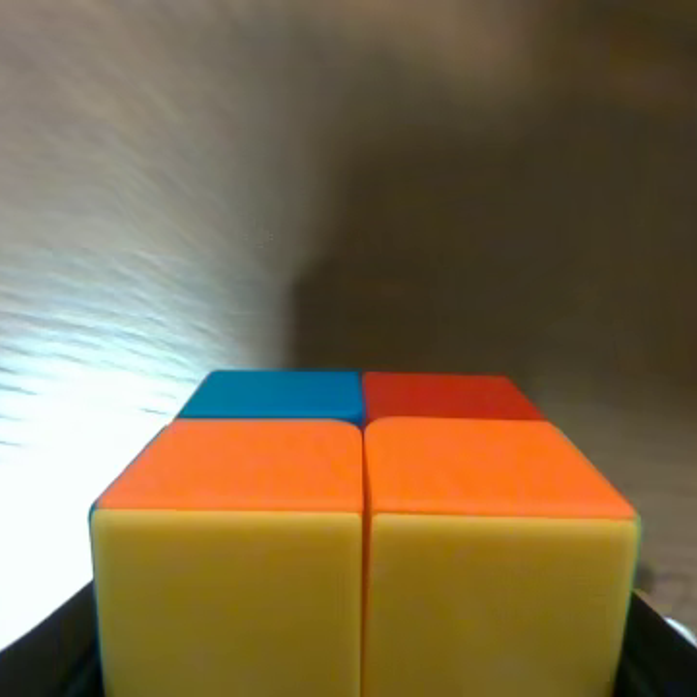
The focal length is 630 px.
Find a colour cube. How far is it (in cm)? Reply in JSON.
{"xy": [364, 533], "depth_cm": 5.9}
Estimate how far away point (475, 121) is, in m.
0.122
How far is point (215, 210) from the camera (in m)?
0.122
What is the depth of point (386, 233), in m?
0.126
